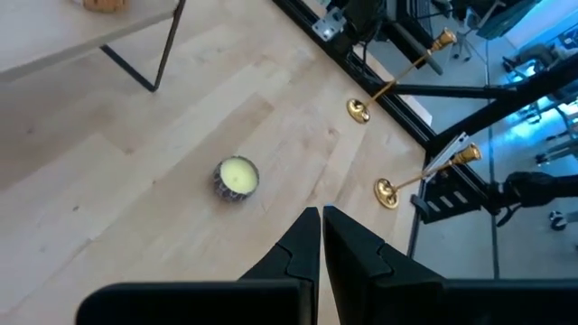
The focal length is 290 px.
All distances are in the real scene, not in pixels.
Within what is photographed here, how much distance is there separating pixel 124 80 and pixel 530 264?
3.54m

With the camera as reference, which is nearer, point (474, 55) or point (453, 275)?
point (453, 275)

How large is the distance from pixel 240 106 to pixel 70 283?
334mm

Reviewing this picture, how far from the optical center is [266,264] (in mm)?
65

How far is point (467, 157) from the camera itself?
18.66 inches

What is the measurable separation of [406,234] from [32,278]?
22.73 inches

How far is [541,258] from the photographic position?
287.0 cm

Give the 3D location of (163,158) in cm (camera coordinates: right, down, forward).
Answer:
(-17.1, -1.0, 39.0)

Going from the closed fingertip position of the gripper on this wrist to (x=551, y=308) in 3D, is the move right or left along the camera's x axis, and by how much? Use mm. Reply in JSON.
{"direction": "right", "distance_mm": 22}

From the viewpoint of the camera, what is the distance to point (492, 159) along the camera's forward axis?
3347 millimetres

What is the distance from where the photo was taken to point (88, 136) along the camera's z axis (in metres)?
0.35

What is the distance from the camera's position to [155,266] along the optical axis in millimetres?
330

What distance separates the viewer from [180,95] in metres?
0.45

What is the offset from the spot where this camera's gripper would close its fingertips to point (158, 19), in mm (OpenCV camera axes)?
(-149, -172, 194)

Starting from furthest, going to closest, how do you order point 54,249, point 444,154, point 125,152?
point 444,154, point 125,152, point 54,249

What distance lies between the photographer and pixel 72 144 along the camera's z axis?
13.30 inches

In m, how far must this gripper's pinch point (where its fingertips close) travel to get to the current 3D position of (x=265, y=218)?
0.33

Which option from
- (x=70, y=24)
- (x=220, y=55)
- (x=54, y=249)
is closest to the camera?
(x=70, y=24)

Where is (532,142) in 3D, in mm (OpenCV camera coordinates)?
(3680, -357, 4416)

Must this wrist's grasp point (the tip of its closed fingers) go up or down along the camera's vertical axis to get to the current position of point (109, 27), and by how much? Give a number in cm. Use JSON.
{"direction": "up", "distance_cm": 14.3}

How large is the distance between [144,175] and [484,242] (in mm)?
2816

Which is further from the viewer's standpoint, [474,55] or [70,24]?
[474,55]

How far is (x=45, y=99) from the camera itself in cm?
34.4

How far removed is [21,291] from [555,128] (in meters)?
5.65

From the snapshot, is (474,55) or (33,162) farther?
(474,55)

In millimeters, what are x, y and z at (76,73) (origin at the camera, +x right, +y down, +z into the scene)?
(-279, -120, 376)

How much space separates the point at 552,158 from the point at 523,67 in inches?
61.02
